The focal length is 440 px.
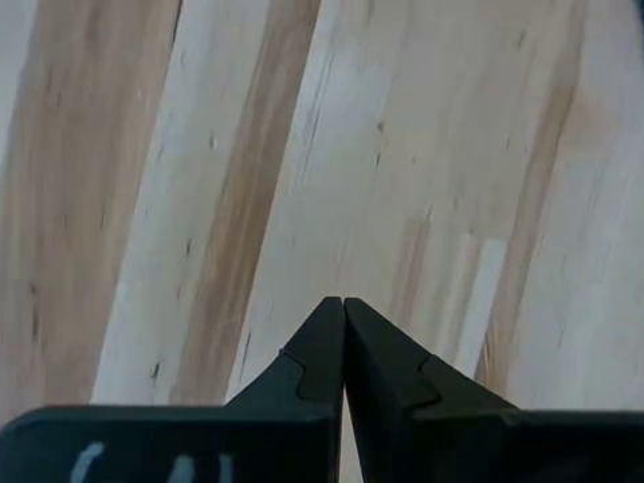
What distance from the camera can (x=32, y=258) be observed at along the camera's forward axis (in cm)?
14.1

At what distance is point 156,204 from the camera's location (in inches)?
5.74

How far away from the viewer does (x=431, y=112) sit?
0.521 feet

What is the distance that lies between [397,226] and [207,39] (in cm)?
9.2

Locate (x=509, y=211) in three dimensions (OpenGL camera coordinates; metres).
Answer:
(0.070, 0.011, -0.165)

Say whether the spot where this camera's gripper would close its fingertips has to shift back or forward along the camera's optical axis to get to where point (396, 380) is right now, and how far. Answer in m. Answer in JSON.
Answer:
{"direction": "back", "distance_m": 0.043}

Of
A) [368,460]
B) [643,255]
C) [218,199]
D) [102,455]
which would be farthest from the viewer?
[643,255]

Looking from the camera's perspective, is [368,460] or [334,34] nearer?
[368,460]

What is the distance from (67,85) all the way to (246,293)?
0.09 m

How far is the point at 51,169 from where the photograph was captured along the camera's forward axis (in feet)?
0.46

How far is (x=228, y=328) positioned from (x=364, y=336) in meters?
0.08

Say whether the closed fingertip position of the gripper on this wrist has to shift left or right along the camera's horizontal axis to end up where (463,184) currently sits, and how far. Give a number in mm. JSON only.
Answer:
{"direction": "right", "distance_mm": 45}

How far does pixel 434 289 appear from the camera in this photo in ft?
0.53

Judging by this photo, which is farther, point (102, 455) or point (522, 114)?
point (522, 114)

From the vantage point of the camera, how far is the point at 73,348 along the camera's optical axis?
0.14 metres

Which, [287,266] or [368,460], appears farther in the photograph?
[287,266]

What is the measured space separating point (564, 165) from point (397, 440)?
14.2 centimetres

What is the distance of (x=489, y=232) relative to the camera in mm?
164

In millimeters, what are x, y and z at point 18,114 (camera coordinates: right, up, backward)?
(-99, 41, -138)

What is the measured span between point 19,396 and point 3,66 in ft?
0.36

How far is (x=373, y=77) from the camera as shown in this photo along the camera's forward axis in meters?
0.15

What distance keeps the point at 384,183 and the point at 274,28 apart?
0.215ft

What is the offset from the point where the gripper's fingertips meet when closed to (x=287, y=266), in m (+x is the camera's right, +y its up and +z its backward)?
(-0.019, 0.011, -0.044)

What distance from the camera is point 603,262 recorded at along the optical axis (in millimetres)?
171

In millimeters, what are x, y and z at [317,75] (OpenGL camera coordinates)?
(-2, 58, -152)

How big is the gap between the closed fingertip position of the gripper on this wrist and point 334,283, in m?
0.05

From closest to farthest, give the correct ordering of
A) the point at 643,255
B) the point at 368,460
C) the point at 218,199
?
the point at 368,460 < the point at 218,199 < the point at 643,255
